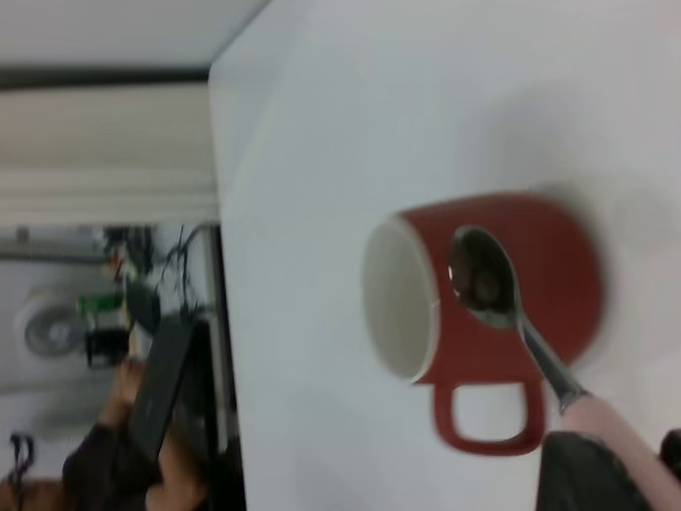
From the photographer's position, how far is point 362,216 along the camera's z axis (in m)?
0.588

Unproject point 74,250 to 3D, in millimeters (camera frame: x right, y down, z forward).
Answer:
(-841, -17, 2509)

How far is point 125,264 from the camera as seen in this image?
228.7cm

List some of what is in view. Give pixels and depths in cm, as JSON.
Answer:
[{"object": "person", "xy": [95, 501], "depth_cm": 202.6}]

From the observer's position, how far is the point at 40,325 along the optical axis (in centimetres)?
292.9

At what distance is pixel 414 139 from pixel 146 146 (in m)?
0.527

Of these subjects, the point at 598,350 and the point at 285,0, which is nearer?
the point at 598,350

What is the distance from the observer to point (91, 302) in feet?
8.729

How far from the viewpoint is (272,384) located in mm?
837

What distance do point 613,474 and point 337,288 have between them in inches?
21.26

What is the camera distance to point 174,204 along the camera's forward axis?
986mm

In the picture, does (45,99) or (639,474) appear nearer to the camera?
(639,474)

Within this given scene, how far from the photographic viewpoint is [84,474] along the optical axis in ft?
6.737

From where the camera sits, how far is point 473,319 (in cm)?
32.6

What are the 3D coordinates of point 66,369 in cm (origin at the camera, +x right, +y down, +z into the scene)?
(-104.0, 43.5, 300.4)

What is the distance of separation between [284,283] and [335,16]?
269 millimetres

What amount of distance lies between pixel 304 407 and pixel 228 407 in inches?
27.48

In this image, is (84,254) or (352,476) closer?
(352,476)
